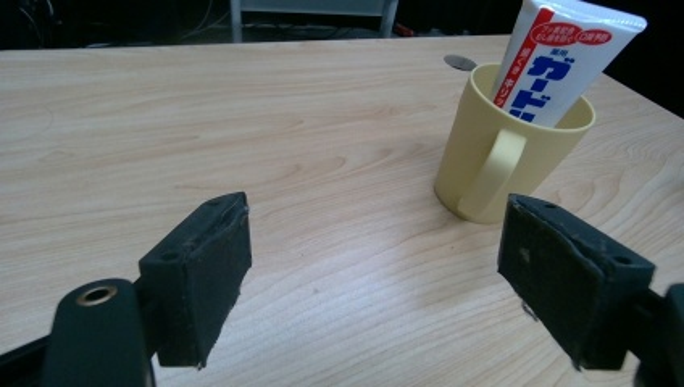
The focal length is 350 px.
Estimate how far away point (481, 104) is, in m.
0.226
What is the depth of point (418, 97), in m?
0.414
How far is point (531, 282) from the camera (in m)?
0.085
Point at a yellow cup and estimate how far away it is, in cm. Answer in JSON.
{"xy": [504, 152], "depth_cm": 20.8}
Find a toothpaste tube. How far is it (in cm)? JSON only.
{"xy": [571, 36], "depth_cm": 19.3}
